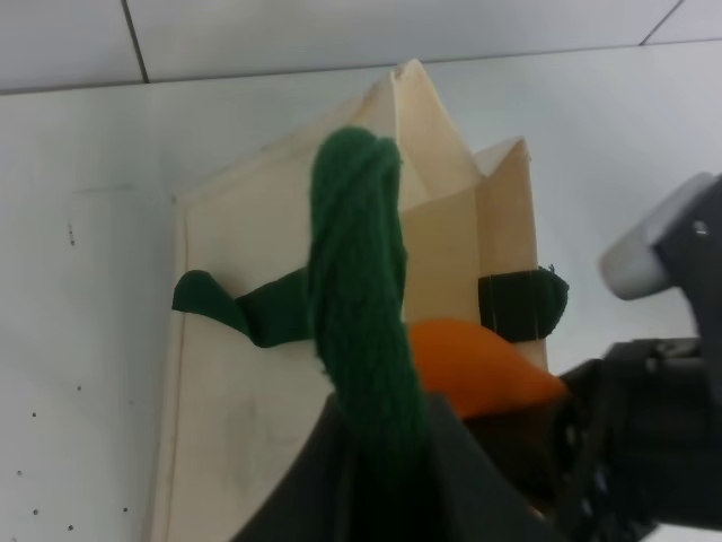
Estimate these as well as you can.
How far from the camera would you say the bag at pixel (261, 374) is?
The camera is separated from the bag at pixel (261, 374) by 45.1 centimetres.
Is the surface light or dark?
Light
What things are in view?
A beige bag with dark green straps, a rounded orange object, and black gripper parts over a pale speckled surface.
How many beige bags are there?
One
